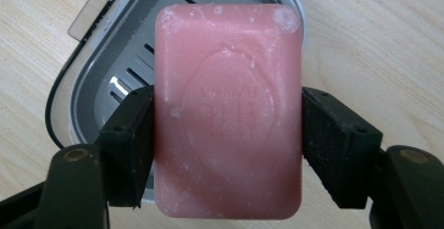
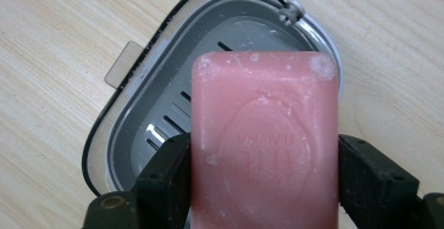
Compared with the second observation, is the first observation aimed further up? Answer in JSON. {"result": "no"}
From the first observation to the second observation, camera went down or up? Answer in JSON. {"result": "up"}
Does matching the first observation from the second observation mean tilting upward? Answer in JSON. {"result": "no"}
